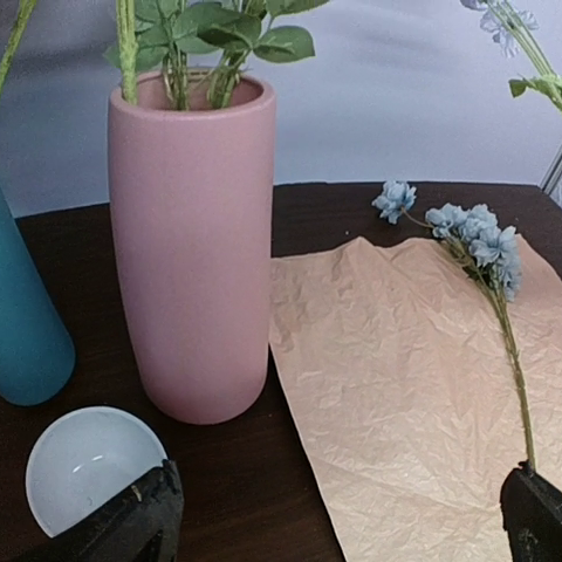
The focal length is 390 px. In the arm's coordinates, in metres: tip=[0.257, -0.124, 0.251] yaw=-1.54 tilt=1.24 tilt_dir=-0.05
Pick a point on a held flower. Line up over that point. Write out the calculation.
Held flower: at (552, 88)
Where the gripper would land: below the image
Gap right in the image ≈ 0.190 m
Gap up in the image ≈ 0.324 m
Image right, in the arm's axes = (cos(yaw), sin(yaw)) = (cos(-1.54), sin(-1.54)) = (0.031, -1.000)
Image up, in the arm's axes = (-sin(yaw), cos(yaw)) = (1.000, 0.031)
Move = gap right × image right + gap up × image up = 0.190 × (0.031, -1.000) + 0.324 × (1.000, 0.031) = (0.330, -0.180) m
New position = tip + move = (0.257, -0.124) + (0.330, -0.180) = (0.587, -0.304) m
Distance to move = √(0.330² + (-0.180)²) = 0.376 m
Already lined up (within 0.02 m)? 0.376 ≥ 0.02, so no
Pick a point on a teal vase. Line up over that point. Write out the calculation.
Teal vase: at (5, 305)
Where the gripper would land: below the image
Gap right in the image ≈ -0.231 m
Gap up in the image ≈ 0.117 m
Image right, in the arm's axes = (cos(yaw), sin(yaw)) = (cos(-1.54), sin(-1.54)) = (0.031, -1.000)
Image up, in the arm's axes = (-sin(yaw), cos(yaw)) = (1.000, 0.031)
Move = gap right × image right + gap up × image up = -0.231 × (0.031, -1.000) + 0.117 × (1.000, 0.031) = (0.110, 0.235) m
New position = tip + move = (0.257, -0.124) + (0.110, 0.235) = (0.367, 0.111) m
Distance to move = √(0.110² + 0.235²) = 0.259 m
Already lined up (within 0.02 m)? 0.259 ≥ 0.02, so no
